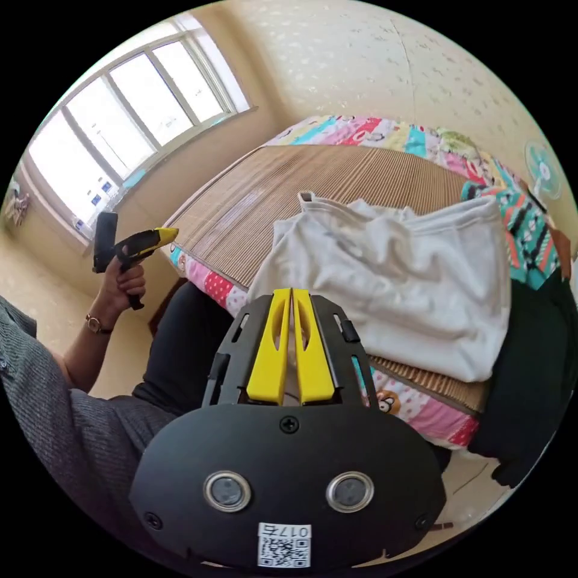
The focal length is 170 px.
Which has the lower depth value, the spot at x=227, y=170 or the spot at x=355, y=419? Reply in plain English.
Looks like the spot at x=355, y=419.

Distance of the spot at x=168, y=364 from the lens, in m? Reply in plain English.
Roughly 0.374 meters.

Determine whether the spot at x=352, y=167 is positioned at a distance of less than 0.24 meters from the camera. Reply YES or NO.
NO.

Please tell me the depth of the spot at x=239, y=214 as seen from the camera. (Unit: m) Reply in plain English.
It's roughly 0.607 meters from the lens.

What's the z-distance of the spot at x=227, y=257 from the camera, in m? Reply in plain English.
Somewhere near 0.507 meters.

